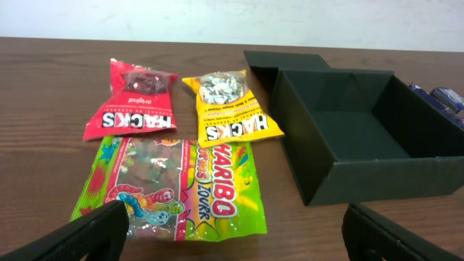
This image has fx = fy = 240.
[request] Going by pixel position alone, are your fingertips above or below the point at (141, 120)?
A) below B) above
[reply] A
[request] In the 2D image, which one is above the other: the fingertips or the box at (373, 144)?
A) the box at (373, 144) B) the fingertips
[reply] A
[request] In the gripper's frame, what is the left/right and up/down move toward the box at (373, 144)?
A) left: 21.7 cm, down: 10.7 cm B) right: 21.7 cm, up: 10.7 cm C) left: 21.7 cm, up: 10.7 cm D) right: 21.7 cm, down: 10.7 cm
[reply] D
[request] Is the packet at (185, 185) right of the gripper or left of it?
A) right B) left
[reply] B
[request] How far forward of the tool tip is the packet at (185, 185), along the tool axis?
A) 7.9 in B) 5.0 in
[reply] B
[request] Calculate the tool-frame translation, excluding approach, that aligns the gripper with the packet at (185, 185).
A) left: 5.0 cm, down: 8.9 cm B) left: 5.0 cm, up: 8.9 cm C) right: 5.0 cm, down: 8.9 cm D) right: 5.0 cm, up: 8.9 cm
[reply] A
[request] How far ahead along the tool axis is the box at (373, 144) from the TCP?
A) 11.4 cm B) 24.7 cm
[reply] B
